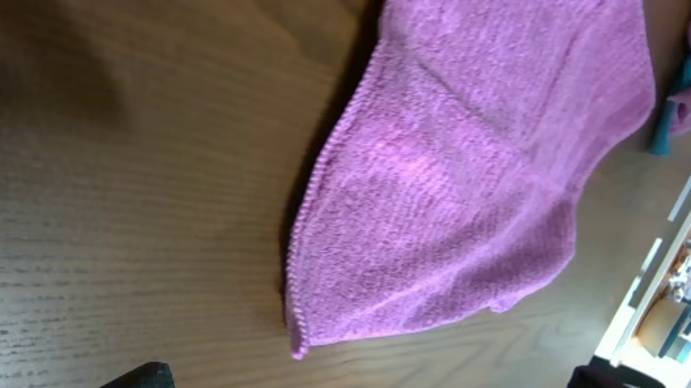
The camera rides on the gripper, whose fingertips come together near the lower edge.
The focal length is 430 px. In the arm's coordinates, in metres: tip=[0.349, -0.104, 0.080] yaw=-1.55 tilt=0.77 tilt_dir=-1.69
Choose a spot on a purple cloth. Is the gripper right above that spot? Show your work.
Purple cloth: at (506, 90)
Going straight down, the gripper lands at: (182, 227)
Offset right in the picture ≈ 0.194 m
Offset up in the picture ≈ 0.021 m
Picture right, in the arm's axes = (cos(yaw), sin(yaw)) = (cos(-1.55), sin(-1.55)) = (0.021, -1.000)
Picture up, in the arm's axes = (-sin(yaw), cos(yaw)) = (1.000, 0.021)
Move = offset right × picture right + offset up × picture up = 0.194 × (0.021, -1.000) + 0.021 × (1.000, 0.021) = (0.025, -0.194) m
Goal = tip + move = (0.349, -0.104) + (0.025, -0.194) = (0.374, -0.298) m
Distance to move = √(0.025² + (-0.194)²) = 0.196 m
Lined up (within 0.02 m)? 0.196 ≥ 0.02, so no
